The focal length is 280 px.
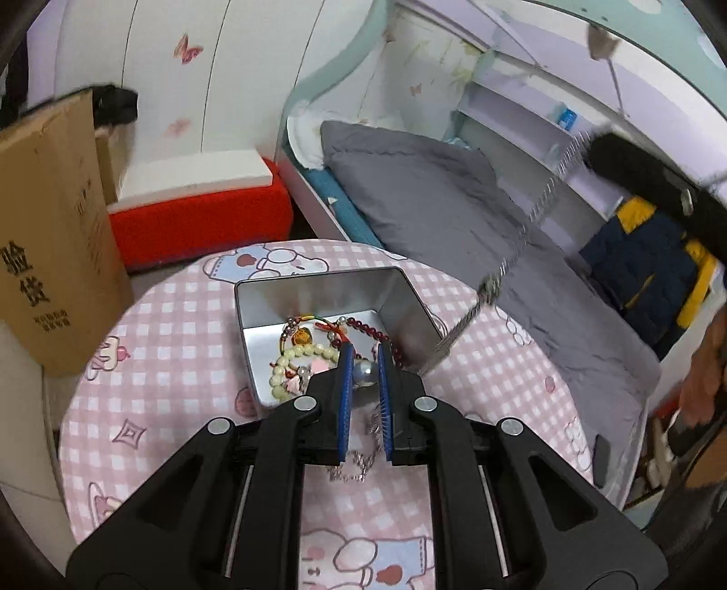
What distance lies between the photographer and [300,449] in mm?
65

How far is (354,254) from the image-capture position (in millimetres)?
338

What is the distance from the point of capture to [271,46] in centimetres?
80.7

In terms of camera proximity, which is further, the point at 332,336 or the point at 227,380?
the point at 332,336

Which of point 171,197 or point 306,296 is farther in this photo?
point 171,197

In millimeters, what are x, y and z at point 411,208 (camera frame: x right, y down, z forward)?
(152, -236, 904)

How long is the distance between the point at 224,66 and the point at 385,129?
0.779m

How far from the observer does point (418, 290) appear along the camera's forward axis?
33.7 cm

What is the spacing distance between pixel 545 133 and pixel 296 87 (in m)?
1.302

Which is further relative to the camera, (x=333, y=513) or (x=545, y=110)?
(x=545, y=110)

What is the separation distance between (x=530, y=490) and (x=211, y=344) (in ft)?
0.774

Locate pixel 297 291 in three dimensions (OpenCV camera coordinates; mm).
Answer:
(-53, 8, 217)

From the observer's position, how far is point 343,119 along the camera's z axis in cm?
123.9

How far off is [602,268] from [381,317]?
1255 mm

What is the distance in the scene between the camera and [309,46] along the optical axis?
2.900ft

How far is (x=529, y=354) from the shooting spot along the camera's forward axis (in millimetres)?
322

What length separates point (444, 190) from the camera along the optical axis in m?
1.073

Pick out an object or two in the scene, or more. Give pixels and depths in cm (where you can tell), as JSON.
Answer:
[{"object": "cloth", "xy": [365, 504], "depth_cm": 15.8}, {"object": "open silver tin", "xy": [318, 291], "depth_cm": 22.8}, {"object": "pink checked table", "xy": [182, 327], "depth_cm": 20.6}, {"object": "silver chain necklace", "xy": [527, 227]}, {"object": "silver pearl-like bead", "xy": [365, 372], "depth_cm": 11.6}]
